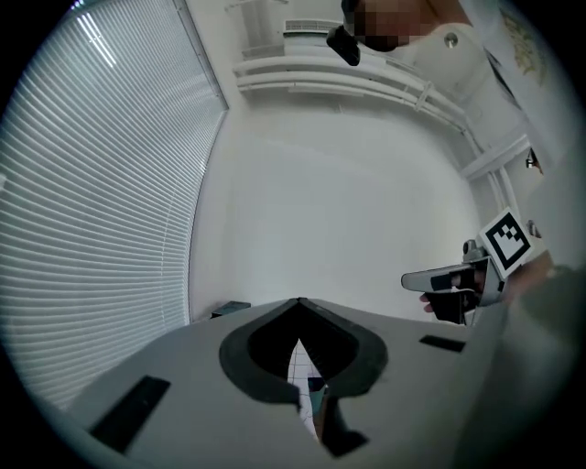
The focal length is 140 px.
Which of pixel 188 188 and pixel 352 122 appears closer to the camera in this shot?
pixel 188 188

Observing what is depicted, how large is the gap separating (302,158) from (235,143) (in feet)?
2.06

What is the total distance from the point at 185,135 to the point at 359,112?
5.639 ft

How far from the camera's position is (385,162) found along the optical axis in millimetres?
1038

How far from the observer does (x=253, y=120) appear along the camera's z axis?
1198 millimetres

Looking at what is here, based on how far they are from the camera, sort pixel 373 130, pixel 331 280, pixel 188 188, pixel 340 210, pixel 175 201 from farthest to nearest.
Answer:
pixel 373 130 → pixel 340 210 → pixel 331 280 → pixel 188 188 → pixel 175 201

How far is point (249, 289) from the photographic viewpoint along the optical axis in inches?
34.35

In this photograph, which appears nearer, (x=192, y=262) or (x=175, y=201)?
(x=175, y=201)

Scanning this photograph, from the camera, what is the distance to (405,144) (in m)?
1.09

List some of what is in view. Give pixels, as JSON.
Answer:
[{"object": "checkered cloth", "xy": [298, 365]}]

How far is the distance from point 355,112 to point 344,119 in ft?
0.82

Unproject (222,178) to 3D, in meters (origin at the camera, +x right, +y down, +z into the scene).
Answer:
(-0.541, -0.421, 0.942)

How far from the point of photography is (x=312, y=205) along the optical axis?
97.6 cm

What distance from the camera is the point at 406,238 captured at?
2.941ft

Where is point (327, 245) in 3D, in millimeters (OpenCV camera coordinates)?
(224, 79, 915)

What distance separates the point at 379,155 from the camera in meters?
1.05

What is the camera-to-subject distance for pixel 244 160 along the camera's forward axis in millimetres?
1085

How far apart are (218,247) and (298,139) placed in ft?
3.70
